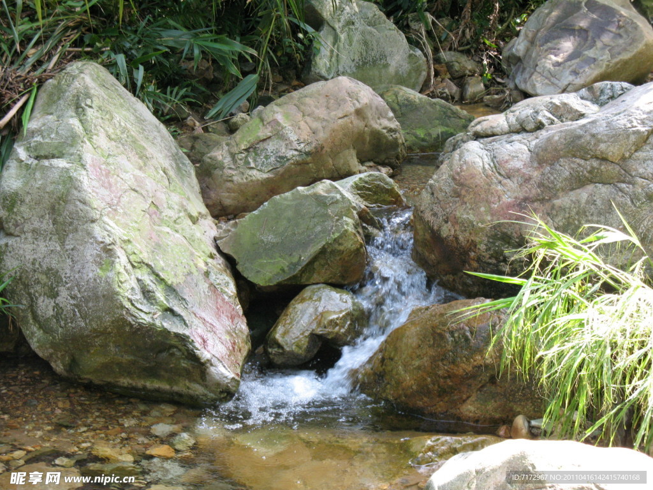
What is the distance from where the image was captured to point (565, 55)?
269 inches

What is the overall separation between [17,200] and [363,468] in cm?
225

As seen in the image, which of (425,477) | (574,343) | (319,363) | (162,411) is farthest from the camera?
(319,363)

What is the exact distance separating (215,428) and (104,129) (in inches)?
74.9

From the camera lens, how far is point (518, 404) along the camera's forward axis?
9.42ft

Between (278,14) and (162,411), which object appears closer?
(162,411)

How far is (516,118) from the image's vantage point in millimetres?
3867

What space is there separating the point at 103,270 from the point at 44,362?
2.78 ft

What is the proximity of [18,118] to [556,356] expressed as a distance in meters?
3.34

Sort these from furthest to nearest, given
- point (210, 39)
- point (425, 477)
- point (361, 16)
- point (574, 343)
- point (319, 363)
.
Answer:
point (361, 16), point (210, 39), point (319, 363), point (425, 477), point (574, 343)

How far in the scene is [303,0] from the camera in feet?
16.9

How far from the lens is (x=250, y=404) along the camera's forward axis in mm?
3170

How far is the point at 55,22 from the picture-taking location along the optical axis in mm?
4211

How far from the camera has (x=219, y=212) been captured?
4695mm

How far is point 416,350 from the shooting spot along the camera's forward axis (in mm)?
3068

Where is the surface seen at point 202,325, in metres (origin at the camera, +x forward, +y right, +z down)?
(3.09, -0.65, 0.42)

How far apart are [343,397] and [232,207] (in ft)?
6.63

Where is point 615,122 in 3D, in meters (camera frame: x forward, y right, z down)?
(3.21, 1.57, -0.67)

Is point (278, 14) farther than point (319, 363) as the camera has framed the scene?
Yes

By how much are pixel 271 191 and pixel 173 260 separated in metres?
1.67

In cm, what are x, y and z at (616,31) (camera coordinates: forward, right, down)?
(664, 326, -239)

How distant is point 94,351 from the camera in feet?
9.59

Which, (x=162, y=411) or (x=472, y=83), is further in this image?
(x=472, y=83)
